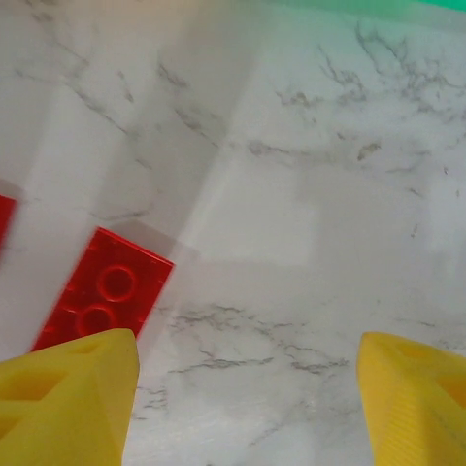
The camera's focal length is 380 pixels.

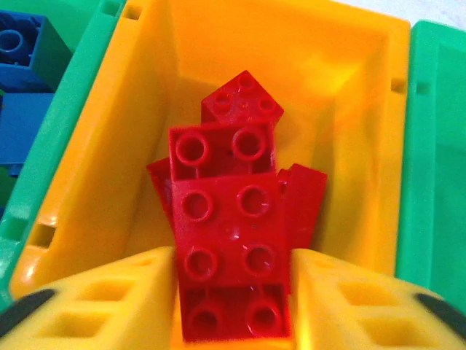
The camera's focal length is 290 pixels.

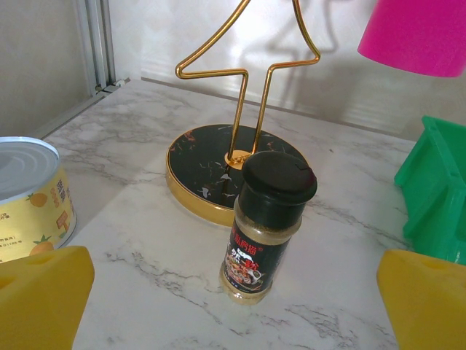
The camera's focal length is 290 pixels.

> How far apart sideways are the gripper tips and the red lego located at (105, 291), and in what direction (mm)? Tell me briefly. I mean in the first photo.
For the red lego located at (105, 291): 53 mm left.
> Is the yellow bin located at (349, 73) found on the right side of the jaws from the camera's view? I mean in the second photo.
Yes.
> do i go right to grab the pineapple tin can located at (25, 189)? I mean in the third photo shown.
No.
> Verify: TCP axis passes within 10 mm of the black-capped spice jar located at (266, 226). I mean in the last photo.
No.
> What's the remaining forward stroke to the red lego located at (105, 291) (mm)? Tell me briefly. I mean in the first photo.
It's 41 mm.
